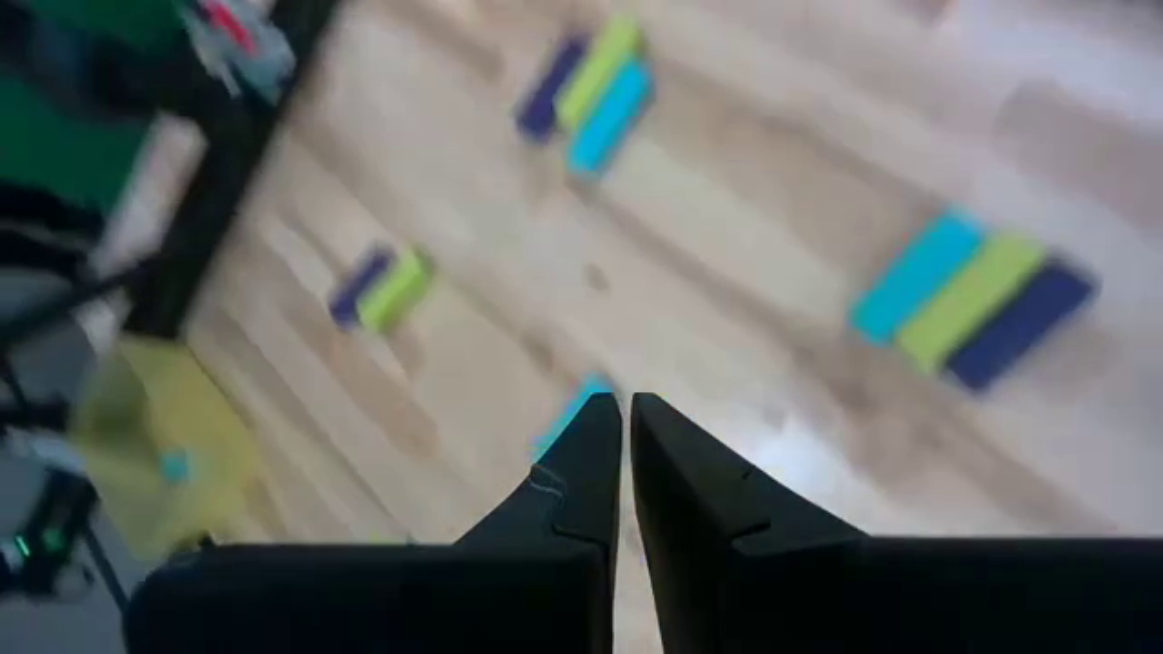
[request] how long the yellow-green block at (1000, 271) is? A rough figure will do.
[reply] about 8 cm
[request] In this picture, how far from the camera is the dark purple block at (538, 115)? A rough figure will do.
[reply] about 42 cm
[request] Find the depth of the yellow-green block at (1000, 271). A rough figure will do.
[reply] about 29 cm
